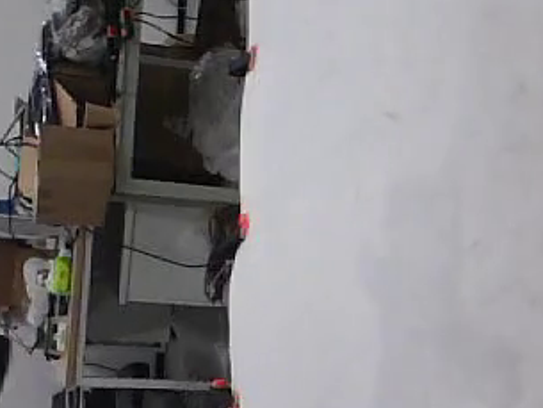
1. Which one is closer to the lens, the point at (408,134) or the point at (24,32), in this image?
the point at (408,134)
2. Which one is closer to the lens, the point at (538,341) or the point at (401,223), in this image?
the point at (538,341)
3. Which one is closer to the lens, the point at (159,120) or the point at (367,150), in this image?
the point at (367,150)
